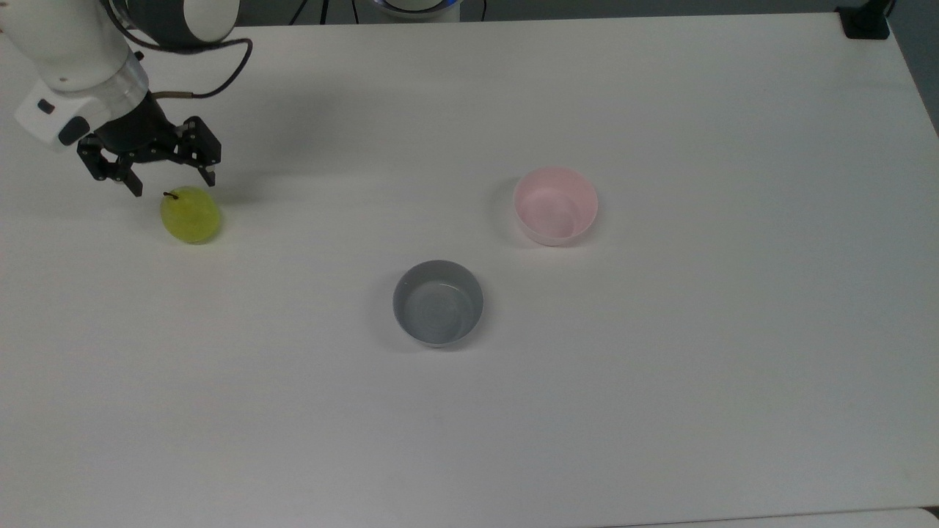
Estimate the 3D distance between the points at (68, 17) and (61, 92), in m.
0.088
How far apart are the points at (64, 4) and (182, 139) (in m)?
0.234
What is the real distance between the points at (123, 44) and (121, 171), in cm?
19.1
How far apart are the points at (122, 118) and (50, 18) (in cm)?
13.8
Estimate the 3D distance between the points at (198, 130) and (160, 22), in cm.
19.4
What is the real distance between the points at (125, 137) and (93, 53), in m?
0.111
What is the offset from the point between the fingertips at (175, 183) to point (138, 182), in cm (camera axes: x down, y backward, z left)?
-0.1, 0.8, 4.4
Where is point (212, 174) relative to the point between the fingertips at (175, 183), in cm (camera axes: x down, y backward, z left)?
-0.9, 1.7, -5.4
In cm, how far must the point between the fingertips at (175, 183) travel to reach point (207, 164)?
6.8
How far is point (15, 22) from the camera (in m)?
0.554
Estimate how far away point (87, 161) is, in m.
0.763
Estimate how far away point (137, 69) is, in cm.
66.8
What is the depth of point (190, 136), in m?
0.749
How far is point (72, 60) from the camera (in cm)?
60.2
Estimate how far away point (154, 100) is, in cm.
72.1
